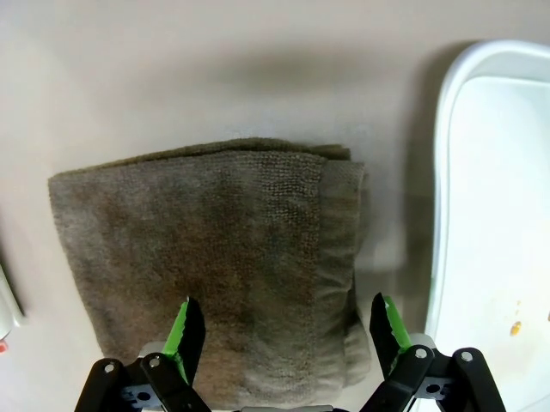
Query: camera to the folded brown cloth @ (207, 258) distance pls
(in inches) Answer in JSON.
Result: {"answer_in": 5.8}
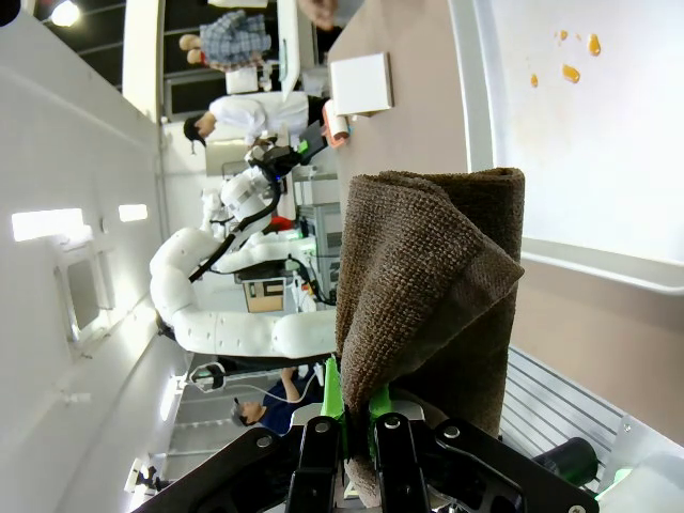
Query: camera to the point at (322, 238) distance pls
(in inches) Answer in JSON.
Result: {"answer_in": 95.9}
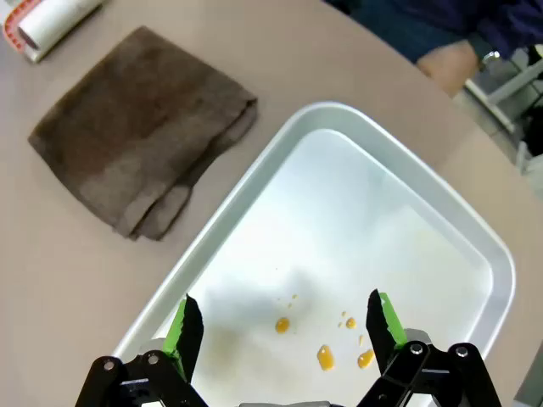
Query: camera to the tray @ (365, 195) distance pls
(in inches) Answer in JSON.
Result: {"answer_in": 10.6}
